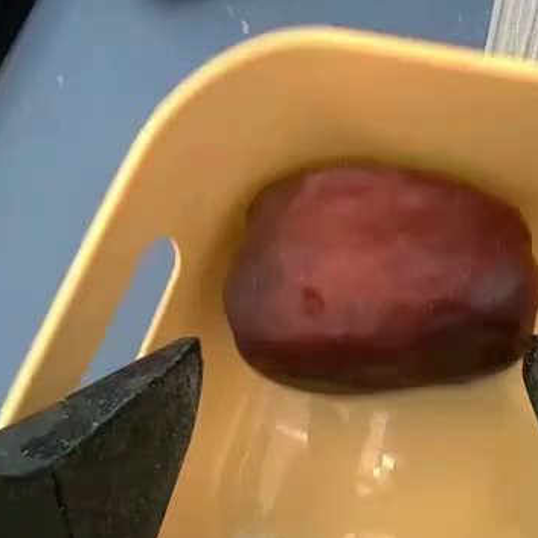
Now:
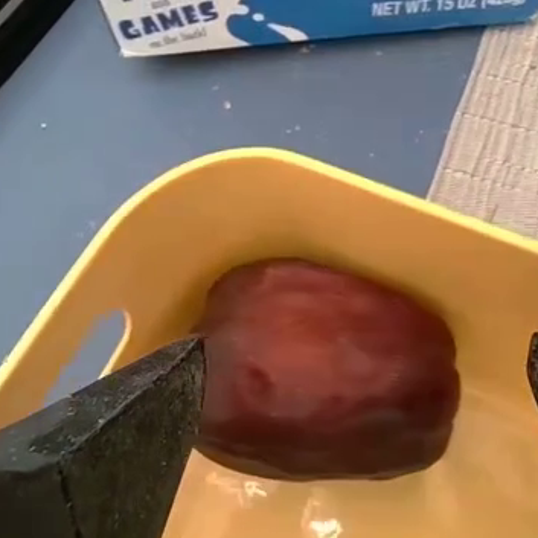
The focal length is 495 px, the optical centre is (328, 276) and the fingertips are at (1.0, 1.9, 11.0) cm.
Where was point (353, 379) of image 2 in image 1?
[418, 285]
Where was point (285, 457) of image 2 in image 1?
[350, 374]
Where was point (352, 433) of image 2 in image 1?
[422, 342]
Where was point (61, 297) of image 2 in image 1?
[97, 239]
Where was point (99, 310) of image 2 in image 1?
[143, 242]
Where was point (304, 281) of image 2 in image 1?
[350, 187]
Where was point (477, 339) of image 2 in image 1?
out of view
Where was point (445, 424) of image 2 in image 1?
[527, 320]
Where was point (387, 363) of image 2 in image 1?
[457, 260]
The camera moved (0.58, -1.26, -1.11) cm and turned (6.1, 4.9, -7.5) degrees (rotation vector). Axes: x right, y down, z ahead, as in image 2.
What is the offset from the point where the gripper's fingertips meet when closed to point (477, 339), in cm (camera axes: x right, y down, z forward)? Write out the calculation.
In image 1: out of view, so can't triangulate
Depth by eye ≈ 13.8 cm
Right of the camera = (x - centre x) × depth / focal length = (477 - 328) × 13.8 / 495 = 4.2 cm
Down from the camera = (y - centre y) × depth / focal length = (339 - 276) × 13.8 / 495 = 1.8 cm
From the fingertips = (right, down, depth) - fingertips = (4.2, 1.8, 13.8) - (1.0, 1.9, 11.0) = (3.2, -0.1, 2.8) cm
Between the fingers? no
